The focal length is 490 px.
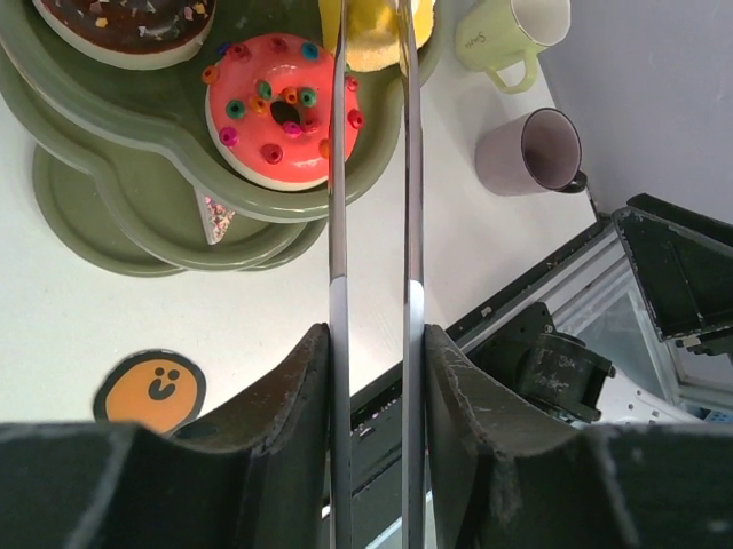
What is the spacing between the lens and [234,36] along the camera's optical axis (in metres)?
0.22

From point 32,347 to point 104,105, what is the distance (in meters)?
0.29

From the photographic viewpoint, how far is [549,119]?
53.1cm

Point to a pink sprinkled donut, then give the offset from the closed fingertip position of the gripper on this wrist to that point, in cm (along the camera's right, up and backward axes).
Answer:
[282, 111], offset (-4.0, 8.8, -6.3)

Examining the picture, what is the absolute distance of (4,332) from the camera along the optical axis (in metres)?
0.40

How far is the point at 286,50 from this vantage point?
21.1 cm

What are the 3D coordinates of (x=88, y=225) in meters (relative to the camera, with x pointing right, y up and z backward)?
(-0.229, 0.040, -0.414)

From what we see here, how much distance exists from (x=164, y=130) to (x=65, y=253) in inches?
10.50

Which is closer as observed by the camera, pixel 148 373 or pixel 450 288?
pixel 148 373

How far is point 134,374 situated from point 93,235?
0.12 metres

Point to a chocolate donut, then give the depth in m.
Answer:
[125, 21], 0.191 m

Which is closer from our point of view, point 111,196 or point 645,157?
point 111,196

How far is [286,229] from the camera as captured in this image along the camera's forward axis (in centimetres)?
34.5

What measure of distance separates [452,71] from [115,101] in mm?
450

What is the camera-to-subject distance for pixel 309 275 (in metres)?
0.50

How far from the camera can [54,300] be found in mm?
411

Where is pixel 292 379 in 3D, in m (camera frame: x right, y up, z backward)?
(-0.015, -0.021, -0.100)

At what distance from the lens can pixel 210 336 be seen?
46.3 cm
